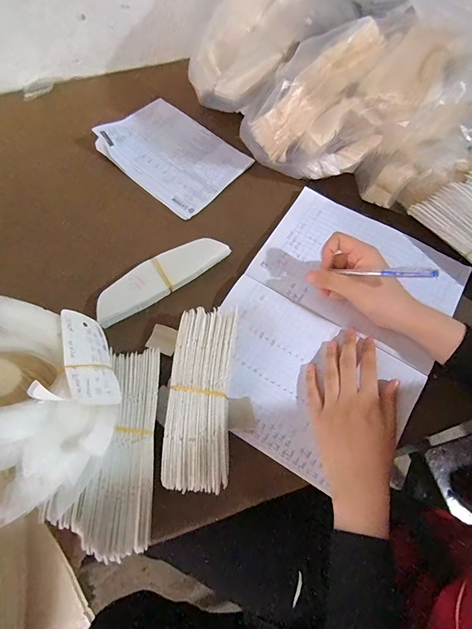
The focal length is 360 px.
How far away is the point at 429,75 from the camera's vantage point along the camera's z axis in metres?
0.394

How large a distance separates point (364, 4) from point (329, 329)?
43.3 centimetres

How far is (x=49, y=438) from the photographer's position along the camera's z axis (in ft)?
0.958

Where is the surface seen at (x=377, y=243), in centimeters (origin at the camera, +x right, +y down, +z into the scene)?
(19.4, -9.7, 48.8)

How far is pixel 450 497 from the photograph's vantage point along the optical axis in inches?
24.41

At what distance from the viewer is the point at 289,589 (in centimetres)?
43.4

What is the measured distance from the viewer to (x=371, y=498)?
1.065ft

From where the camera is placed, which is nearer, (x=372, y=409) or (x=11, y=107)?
(x=372, y=409)

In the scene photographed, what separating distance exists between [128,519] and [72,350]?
0.161 metres

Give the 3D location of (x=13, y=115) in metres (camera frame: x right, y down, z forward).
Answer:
(-0.348, -0.313, 0.558)

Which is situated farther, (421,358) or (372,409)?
(421,358)

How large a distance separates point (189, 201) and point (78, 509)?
1.287 feet

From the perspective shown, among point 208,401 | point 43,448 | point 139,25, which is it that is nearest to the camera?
point 43,448

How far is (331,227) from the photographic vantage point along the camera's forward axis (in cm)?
49.0

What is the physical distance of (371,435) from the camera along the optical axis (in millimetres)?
354

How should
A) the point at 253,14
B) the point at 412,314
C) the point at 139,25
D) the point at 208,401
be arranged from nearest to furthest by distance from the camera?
1. the point at 208,401
2. the point at 412,314
3. the point at 253,14
4. the point at 139,25

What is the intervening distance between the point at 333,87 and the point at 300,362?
342 mm

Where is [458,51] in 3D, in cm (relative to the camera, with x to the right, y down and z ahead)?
(23.8, -28.2, 38.1)

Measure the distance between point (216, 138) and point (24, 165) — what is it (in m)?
0.289

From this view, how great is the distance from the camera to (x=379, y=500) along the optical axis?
324 millimetres

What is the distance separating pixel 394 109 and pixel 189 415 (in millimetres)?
409

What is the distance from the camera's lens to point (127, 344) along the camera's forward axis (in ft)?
1.363

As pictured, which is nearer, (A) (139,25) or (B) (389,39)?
(B) (389,39)
